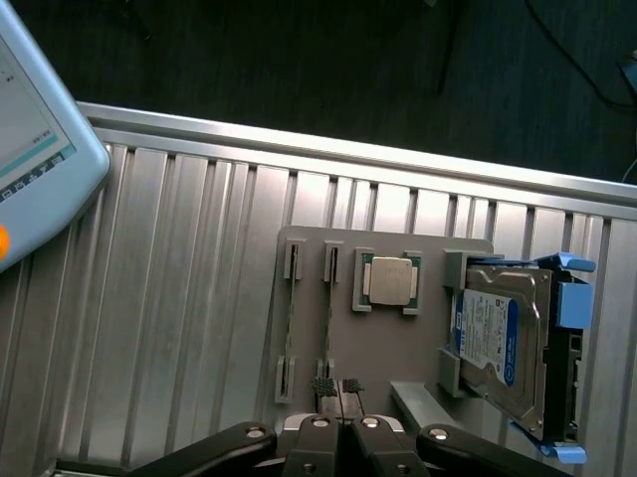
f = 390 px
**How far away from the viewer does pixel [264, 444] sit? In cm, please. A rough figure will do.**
about 10 cm

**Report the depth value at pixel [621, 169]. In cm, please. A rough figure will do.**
about 131 cm

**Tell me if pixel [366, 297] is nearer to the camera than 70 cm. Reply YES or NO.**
YES

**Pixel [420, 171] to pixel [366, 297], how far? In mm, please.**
about 137 mm

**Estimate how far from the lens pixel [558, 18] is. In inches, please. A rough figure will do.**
about 53 in

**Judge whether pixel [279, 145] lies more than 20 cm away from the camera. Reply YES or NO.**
YES

